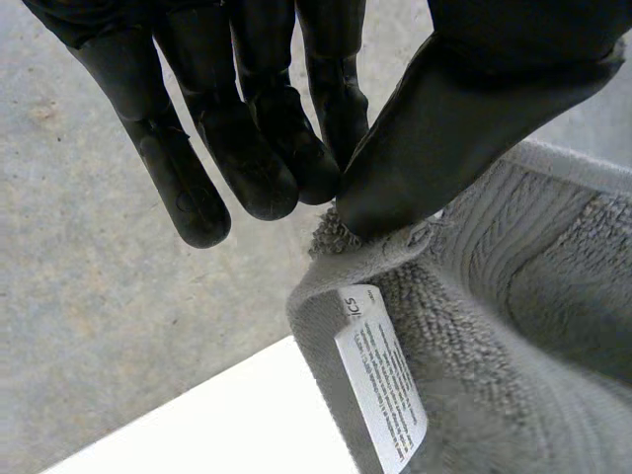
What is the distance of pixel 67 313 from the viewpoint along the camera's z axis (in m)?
0.486

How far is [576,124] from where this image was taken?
3.075 ft

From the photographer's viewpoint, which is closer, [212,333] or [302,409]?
[302,409]

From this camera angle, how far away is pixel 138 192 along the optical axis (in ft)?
1.701

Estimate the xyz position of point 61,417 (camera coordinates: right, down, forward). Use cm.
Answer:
(-32.4, 22.5, 48.7)

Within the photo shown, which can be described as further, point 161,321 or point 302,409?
point 161,321

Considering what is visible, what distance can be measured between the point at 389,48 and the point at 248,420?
0.646m

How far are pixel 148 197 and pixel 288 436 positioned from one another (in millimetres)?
353

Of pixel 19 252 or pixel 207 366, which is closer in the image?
pixel 19 252

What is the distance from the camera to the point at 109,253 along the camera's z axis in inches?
19.87

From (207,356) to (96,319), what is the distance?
15.9 cm

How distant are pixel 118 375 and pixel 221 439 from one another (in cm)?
17.8

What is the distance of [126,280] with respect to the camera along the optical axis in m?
0.516

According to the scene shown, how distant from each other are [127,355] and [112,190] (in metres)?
0.223

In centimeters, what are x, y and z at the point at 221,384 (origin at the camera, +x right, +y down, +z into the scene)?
(-13.4, 20.3, 54.3)

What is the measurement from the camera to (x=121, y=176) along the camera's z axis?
1.668 ft

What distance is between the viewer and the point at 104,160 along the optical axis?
0.498 metres

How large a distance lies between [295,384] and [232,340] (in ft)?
0.450

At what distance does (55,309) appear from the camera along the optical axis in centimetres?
48.0

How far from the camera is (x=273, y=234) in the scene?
608mm

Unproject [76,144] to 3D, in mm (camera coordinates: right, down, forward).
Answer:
(-302, -120, 483)
